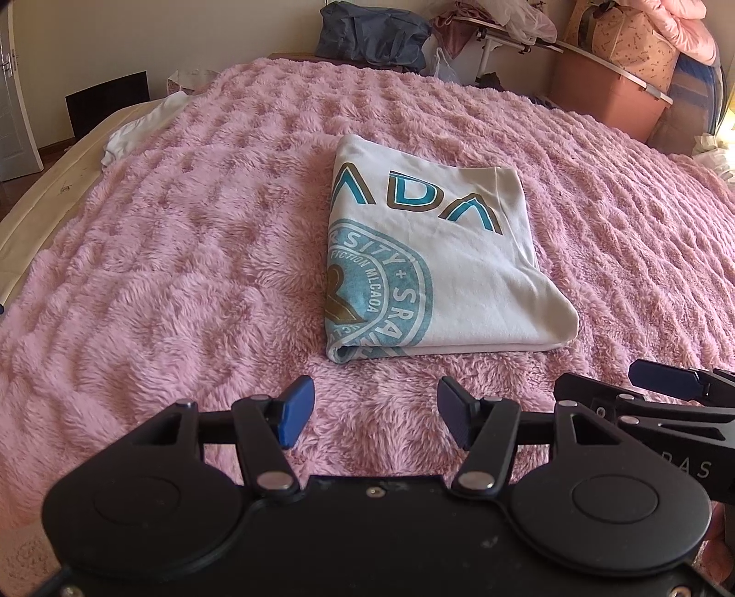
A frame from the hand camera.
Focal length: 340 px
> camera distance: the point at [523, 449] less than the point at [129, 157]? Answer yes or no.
Yes.
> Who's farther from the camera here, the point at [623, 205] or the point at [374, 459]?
The point at [623, 205].
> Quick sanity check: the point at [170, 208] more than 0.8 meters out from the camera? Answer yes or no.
No.
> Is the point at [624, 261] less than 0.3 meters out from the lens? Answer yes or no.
No.
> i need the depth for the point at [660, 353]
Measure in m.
0.333 meters.
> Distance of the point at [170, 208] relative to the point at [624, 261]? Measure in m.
0.660 meters.
